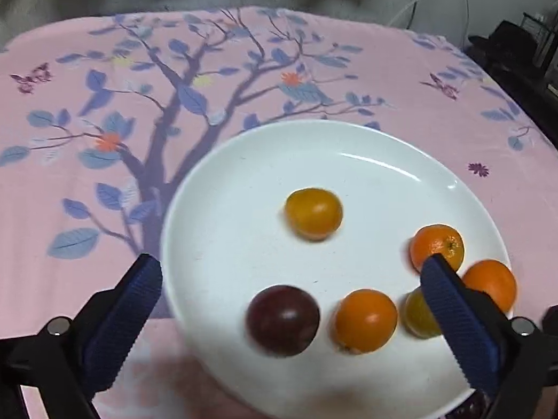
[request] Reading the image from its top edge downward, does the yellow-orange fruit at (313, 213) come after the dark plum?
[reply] No
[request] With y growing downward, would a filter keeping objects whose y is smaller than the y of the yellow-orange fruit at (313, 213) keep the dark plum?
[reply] No
